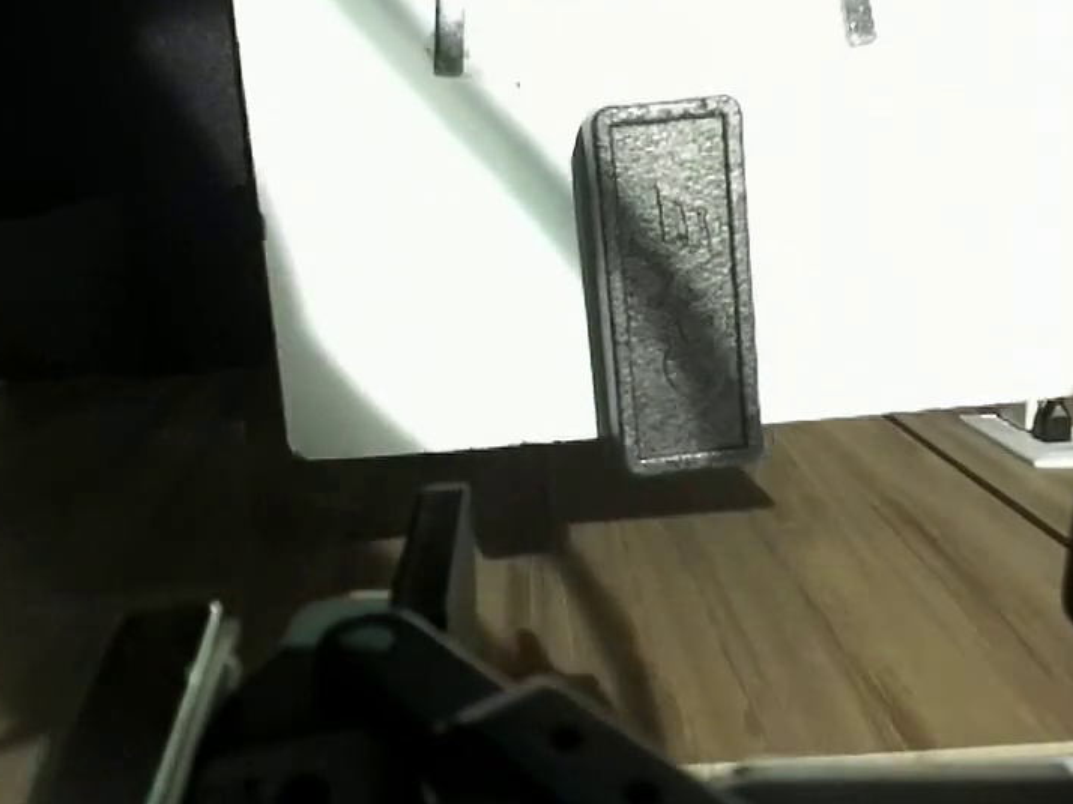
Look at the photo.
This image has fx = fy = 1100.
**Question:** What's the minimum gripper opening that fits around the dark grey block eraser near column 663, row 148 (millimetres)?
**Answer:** Looks like 53 millimetres.

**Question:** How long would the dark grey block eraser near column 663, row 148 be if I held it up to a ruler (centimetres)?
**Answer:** 12.4 centimetres, roughly.

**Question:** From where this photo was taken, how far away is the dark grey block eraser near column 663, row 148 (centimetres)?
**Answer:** It's about 36.9 centimetres away.

